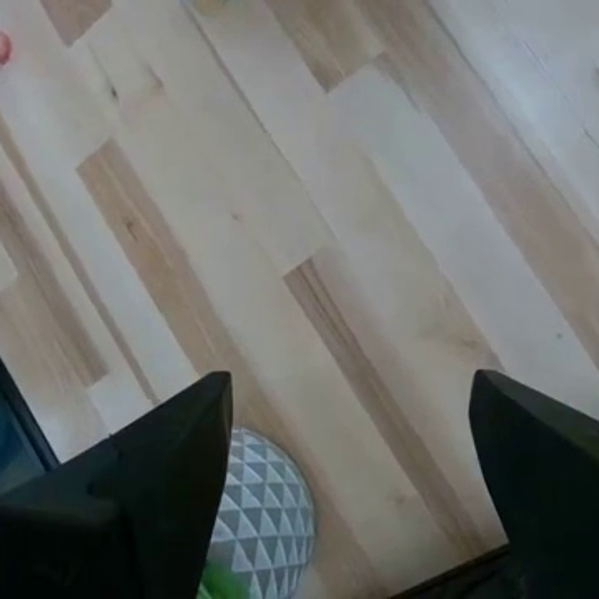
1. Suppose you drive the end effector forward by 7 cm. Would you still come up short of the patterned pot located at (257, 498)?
yes
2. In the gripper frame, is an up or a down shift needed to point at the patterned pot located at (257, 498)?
down
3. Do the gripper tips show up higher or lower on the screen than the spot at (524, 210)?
lower
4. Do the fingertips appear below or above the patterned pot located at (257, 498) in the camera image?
above
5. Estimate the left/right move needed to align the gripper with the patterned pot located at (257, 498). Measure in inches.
left by 1.5 in
